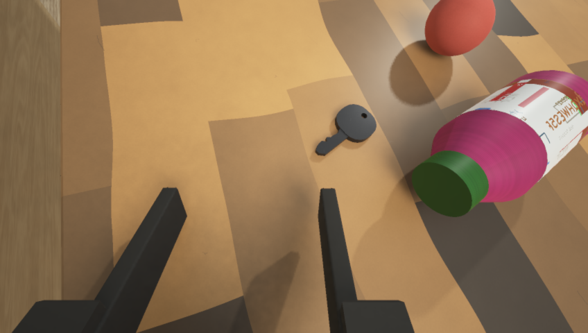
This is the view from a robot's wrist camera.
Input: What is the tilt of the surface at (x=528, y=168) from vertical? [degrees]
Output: 47°
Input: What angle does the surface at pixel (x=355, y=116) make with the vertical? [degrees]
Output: 90°
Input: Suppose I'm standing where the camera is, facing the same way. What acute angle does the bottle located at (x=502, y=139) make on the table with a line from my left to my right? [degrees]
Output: 33°
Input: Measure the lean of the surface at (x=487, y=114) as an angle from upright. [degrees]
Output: 48°
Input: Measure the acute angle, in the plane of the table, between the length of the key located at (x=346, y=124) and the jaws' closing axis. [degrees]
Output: 42°
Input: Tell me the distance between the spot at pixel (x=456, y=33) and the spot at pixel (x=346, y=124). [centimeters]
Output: 10.2 centimetres
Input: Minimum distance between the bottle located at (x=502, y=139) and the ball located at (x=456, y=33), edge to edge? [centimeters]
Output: 3.6 centimetres
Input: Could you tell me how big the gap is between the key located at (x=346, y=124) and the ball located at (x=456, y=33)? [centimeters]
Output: 8.0 centimetres
